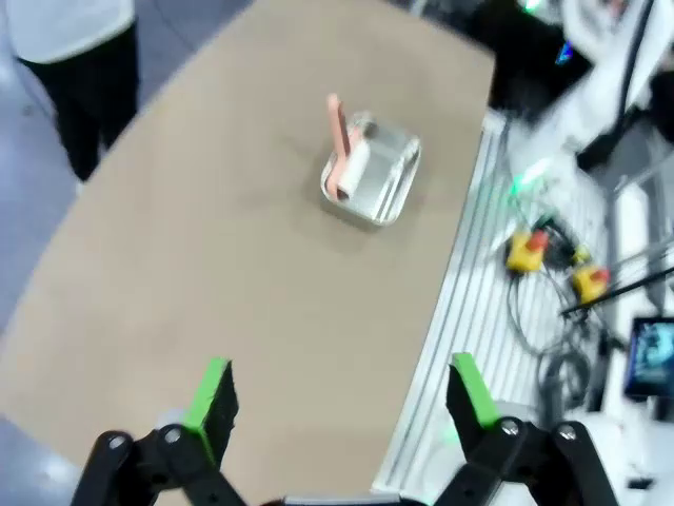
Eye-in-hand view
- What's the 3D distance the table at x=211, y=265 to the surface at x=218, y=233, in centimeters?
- 5.0 centimeters.
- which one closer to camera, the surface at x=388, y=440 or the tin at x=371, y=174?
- The surface at x=388, y=440.
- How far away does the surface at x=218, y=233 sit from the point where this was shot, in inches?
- 21.8 inches.
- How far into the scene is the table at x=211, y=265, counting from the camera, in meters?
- 0.536 meters.
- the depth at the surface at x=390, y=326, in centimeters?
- 56.8 centimeters.
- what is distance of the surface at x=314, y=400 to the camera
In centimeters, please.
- 51.0 centimeters.
